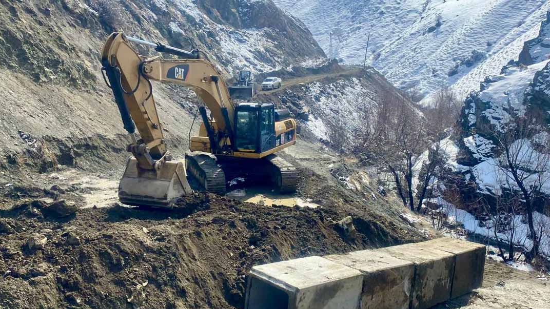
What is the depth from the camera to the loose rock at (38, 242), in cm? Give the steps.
Edges: (27, 242), (47, 242)
Physical size across the view ~ 26.9 cm
Size in the image = 47 - 27 = 20 px
Focal length ~ 500 px
Depth = focal length * physical size / size in the image = 500 * 26.9 / 20 = 672.5 cm
